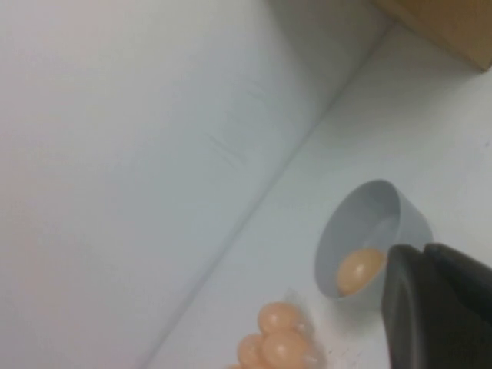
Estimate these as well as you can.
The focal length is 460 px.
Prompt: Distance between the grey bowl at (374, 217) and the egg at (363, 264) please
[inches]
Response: It comes to 3.1 inches.

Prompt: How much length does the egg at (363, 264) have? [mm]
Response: Somewhere around 49 millimetres.

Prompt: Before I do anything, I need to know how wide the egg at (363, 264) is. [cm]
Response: Maybe 2.9 centimetres.

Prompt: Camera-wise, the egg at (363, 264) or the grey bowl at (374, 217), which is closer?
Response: Going with the egg.

